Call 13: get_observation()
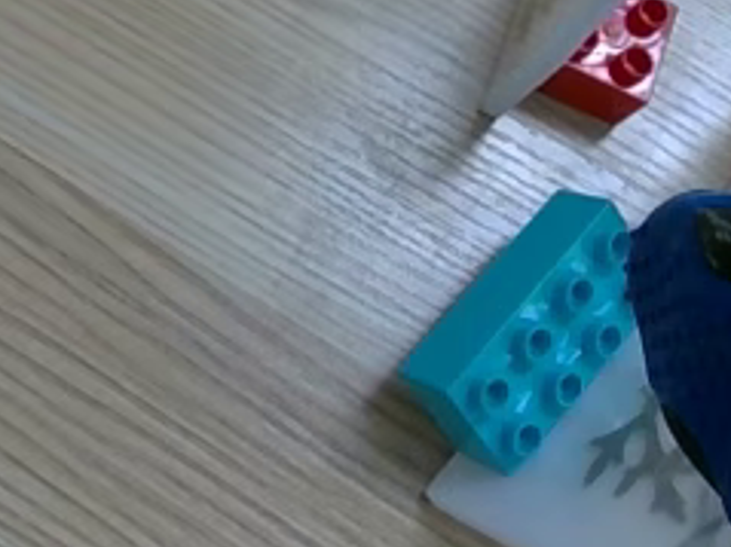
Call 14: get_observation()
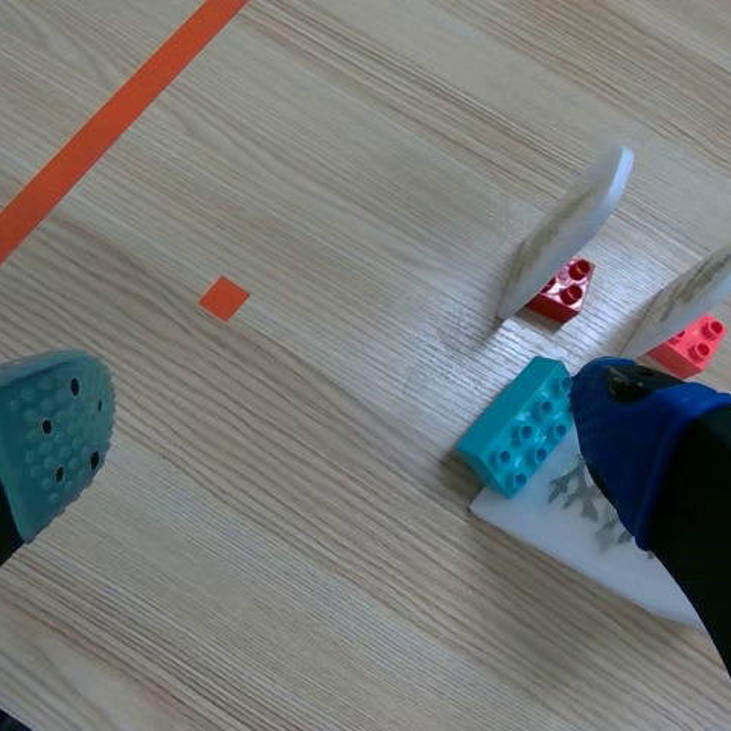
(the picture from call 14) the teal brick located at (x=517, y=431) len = 7 cm
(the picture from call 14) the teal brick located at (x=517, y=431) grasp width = 4 cm
